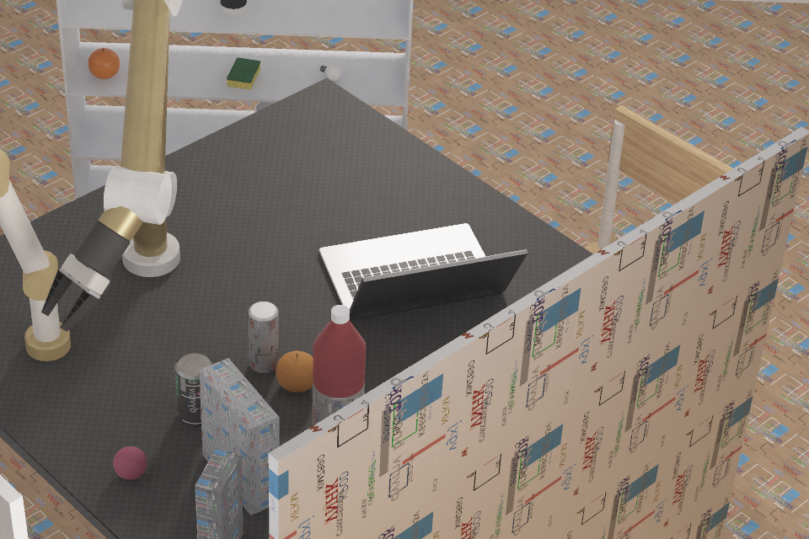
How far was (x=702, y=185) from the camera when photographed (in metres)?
4.15

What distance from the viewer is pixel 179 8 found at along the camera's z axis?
11.125 feet

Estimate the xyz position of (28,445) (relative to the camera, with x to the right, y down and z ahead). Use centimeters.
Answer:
(-64.9, 30.3, 326.8)

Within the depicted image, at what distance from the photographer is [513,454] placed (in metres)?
3.01

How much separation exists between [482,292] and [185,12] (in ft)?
4.49

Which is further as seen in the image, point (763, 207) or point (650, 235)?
point (763, 207)

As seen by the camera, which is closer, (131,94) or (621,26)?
(131,94)

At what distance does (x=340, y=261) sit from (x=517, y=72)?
7.554 ft

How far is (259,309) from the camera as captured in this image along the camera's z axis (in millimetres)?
3359

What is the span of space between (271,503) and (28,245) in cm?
88.5

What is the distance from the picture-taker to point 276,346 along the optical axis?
3401 mm

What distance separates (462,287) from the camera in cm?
353.0

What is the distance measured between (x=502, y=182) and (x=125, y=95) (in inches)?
48.97

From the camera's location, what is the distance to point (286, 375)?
3352mm

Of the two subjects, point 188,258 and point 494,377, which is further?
point 188,258

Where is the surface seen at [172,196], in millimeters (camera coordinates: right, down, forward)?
(-436, -137, 3558)

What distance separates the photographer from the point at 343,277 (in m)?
3.62
